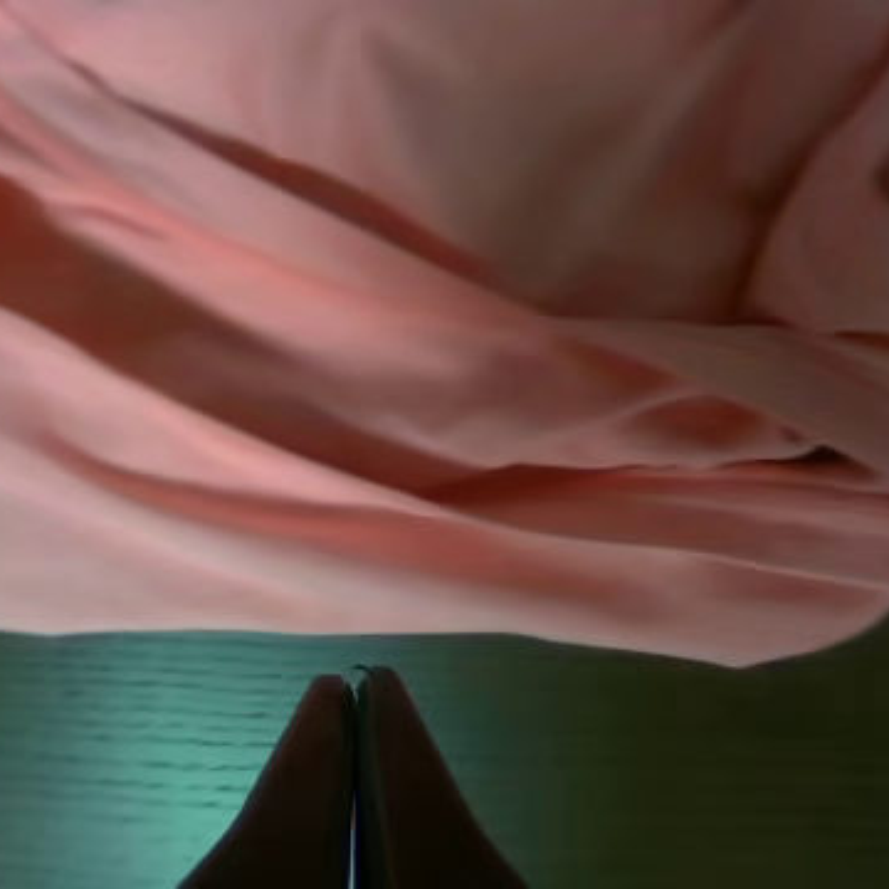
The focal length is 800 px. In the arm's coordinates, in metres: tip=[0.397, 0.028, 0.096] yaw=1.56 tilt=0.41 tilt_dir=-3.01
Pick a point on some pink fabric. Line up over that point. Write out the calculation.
Pink fabric: at (297, 317)
Going straight down, the gripper lands at: (380, 578)
Gap right in the image: about -0.020 m
Gap up in the image: about 0.063 m
Image right, in the arm's axes = (cos(yaw), sin(yaw)) = (cos(1.56), sin(1.56)) = (0.011, 1.000)
Image up, in the arm's axes = (-sin(yaw), cos(yaw)) = (-1.000, 0.011)
Move = gap right * image right + gap up * image up = -0.020 * (0.011, 1.000) + 0.063 * (-1.000, 0.011) = (-0.063, -0.019) m
New position = tip + move = (0.397, 0.028) + (-0.063, -0.019) = (0.334, 0.009) m
Length of the move = sqrt((-0.063)^2 + (-0.019)^2) = 0.066 m
Lined up to begin with (within 0.02 m)? 0.066 >= 0.02, so no
